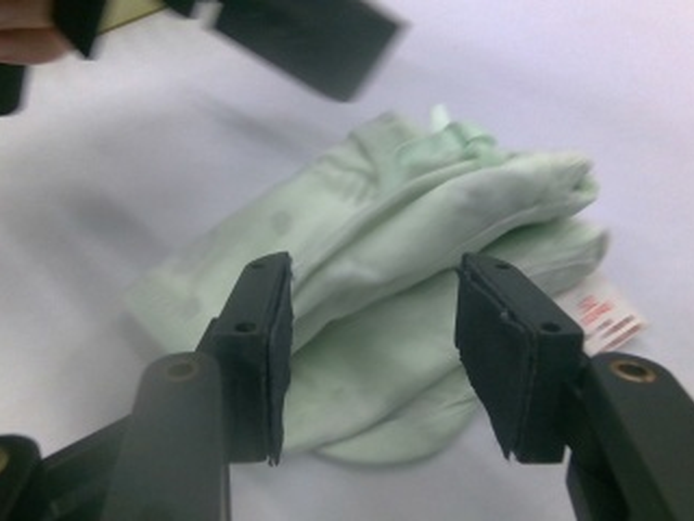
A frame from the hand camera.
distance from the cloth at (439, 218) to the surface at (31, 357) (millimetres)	146
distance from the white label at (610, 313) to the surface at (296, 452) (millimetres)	111
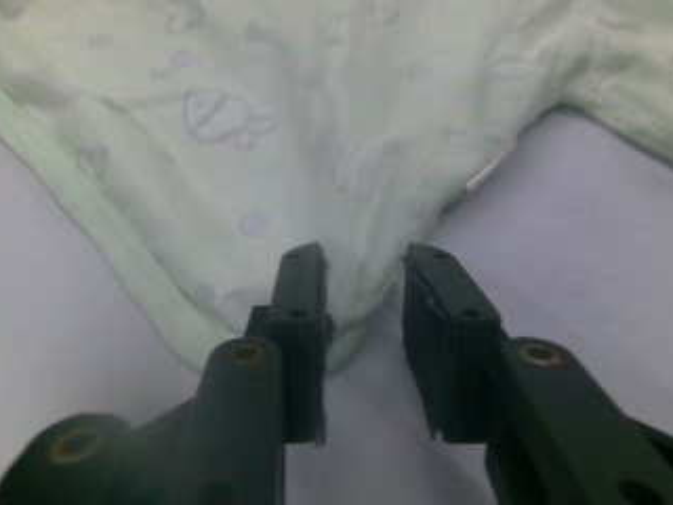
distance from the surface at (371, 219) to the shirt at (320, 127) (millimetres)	46
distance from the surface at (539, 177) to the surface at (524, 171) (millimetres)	4
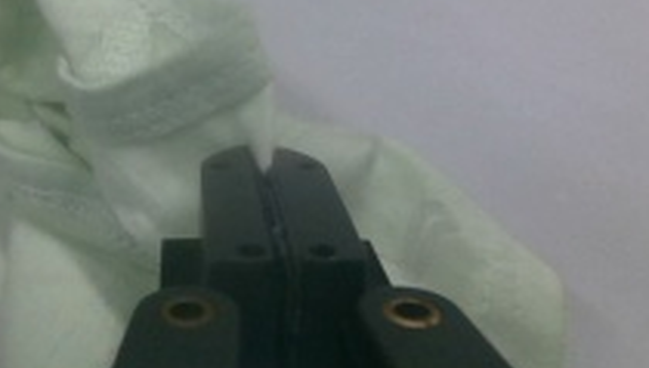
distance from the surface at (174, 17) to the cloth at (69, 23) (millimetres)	18
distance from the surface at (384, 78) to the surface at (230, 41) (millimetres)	99
